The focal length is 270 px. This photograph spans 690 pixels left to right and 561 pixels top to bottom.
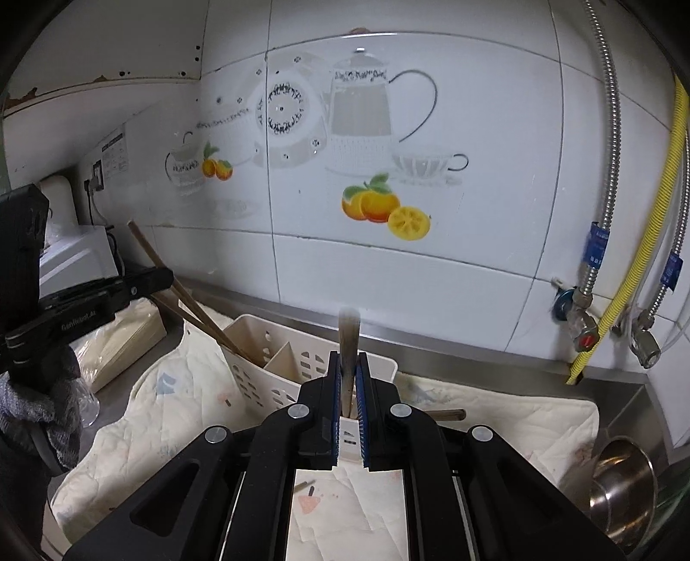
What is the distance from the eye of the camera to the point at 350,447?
26.8 cm

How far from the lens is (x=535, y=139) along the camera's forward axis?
0.573 ft

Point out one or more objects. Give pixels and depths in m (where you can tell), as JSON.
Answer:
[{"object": "chopsticks", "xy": [190, 304]}, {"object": "white slotted utensil holder", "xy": [268, 363]}, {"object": "cream cloth", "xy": [518, 427], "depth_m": 0.285}, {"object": "steel cup", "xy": [625, 488]}]

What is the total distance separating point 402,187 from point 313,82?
0.156 meters

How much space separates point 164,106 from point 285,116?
263 millimetres

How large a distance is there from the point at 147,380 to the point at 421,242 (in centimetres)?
47.6

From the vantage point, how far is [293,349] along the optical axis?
30.8 cm

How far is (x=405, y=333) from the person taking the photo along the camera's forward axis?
0.338 metres

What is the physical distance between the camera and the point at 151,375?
14.02 inches

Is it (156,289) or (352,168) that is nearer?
(156,289)

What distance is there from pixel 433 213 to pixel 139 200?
56.3 centimetres

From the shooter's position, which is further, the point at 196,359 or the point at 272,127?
the point at 196,359

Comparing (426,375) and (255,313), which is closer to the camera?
(426,375)

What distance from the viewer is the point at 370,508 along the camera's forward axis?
23.2 cm

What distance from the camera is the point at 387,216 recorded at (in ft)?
0.906

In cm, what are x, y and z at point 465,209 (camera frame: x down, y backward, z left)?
(-8.5, -24.1, -12.4)

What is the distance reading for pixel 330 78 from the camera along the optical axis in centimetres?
21.4

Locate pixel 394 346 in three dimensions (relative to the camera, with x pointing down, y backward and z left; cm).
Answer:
(6.6, -32.7, -6.4)
